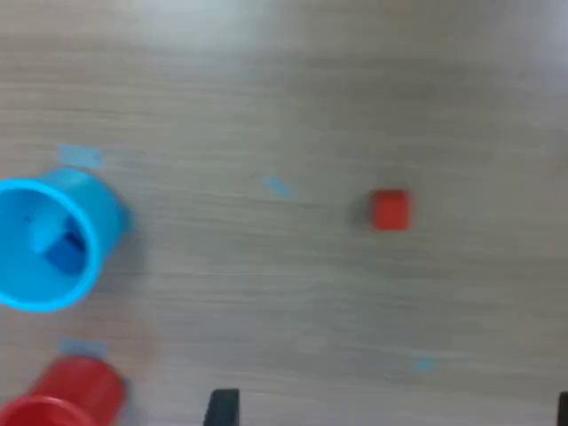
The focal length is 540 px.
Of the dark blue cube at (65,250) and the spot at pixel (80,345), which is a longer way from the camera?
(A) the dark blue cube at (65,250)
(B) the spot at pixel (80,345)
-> (B) the spot at pixel (80,345)
